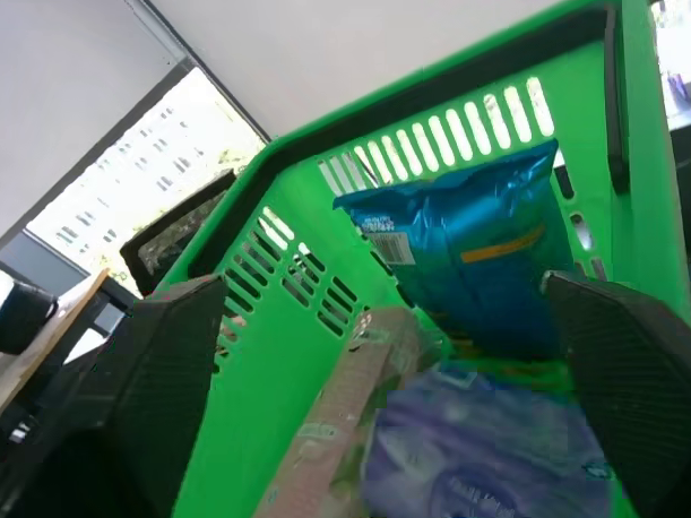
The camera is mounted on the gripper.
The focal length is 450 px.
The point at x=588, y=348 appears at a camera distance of 8.5 centimetres.
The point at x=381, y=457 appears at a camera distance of 25.1 centimetres.
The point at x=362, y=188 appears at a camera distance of 38.3 centimetres.
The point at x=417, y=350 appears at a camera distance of 32.4 centimetres.
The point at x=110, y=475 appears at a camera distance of 5.9 centimetres.
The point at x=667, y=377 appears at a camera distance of 6.4 centimetres.
